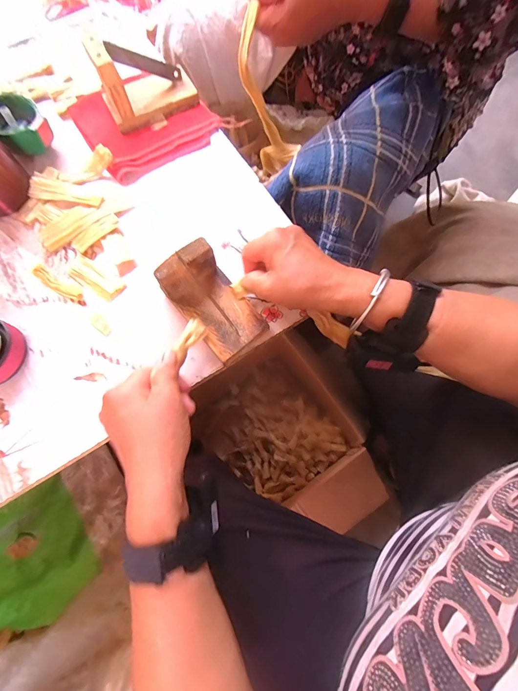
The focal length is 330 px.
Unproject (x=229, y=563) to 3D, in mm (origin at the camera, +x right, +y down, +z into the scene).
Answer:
(-29, 217, 332)

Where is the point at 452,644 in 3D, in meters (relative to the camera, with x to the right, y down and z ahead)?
(0.102, 0.158, 0.176)

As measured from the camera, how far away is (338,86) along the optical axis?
1.813ft

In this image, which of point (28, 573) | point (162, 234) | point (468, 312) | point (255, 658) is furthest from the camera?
point (28, 573)

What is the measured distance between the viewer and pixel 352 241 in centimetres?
48.7

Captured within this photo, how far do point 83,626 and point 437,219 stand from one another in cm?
100.4

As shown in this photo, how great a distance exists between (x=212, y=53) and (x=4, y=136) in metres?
0.383

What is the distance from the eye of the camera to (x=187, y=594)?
230 mm

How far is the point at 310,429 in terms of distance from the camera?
667 millimetres

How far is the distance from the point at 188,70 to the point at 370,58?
0.309 meters

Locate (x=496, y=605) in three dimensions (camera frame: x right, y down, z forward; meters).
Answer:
(0.127, 0.139, 0.178)

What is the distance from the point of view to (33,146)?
40.4 centimetres

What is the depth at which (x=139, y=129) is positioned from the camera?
0.429 metres

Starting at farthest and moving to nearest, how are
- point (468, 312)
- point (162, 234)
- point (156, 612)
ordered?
point (162, 234) → point (468, 312) → point (156, 612)

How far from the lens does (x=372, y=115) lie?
0.456 meters

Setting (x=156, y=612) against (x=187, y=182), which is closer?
(x=156, y=612)

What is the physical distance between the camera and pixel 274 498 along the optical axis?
0.649 m

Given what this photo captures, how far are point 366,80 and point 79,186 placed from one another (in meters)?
0.464

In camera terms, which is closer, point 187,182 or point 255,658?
point 255,658

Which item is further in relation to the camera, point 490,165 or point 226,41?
point 490,165

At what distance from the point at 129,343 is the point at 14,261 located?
0.174 m

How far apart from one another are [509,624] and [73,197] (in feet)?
1.709

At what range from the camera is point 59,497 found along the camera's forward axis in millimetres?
589
